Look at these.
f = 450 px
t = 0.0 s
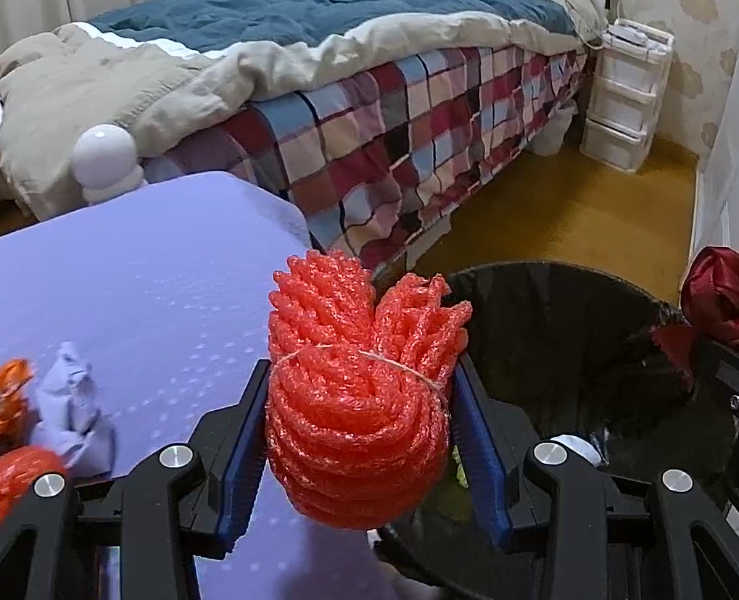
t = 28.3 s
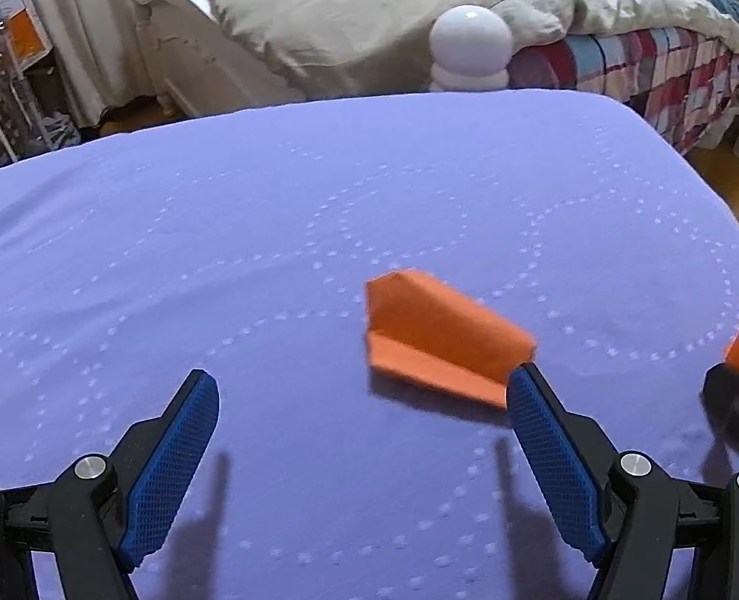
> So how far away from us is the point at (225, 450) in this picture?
approximately 0.130 metres
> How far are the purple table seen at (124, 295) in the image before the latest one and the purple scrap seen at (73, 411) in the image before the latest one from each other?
approximately 0.088 metres
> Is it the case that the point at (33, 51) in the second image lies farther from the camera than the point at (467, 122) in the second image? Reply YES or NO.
YES
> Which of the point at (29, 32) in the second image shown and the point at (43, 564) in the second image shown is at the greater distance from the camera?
the point at (29, 32) in the second image shown
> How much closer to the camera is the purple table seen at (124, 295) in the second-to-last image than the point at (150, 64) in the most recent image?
1.158 metres
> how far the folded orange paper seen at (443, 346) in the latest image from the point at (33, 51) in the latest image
approximately 1.695 metres
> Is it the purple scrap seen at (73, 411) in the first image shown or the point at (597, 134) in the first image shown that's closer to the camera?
the purple scrap seen at (73, 411) in the first image shown
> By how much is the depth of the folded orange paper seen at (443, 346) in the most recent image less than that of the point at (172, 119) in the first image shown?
0.227 metres
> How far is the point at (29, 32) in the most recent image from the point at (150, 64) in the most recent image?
approximately 0.524 metres
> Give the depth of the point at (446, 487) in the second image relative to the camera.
approximately 0.121 metres
